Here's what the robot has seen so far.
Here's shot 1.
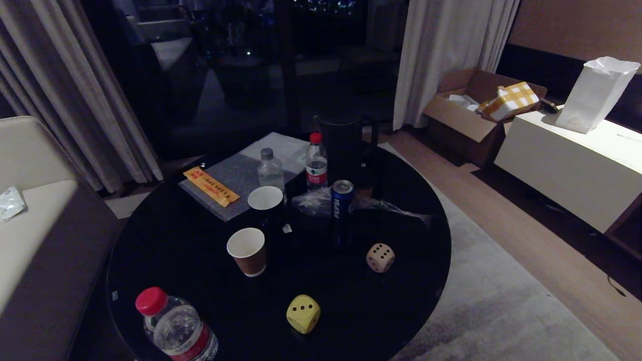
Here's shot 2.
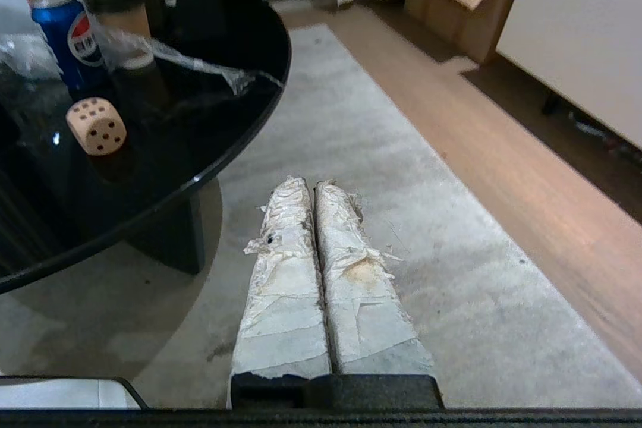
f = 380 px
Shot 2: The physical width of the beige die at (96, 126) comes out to 5.5 cm.
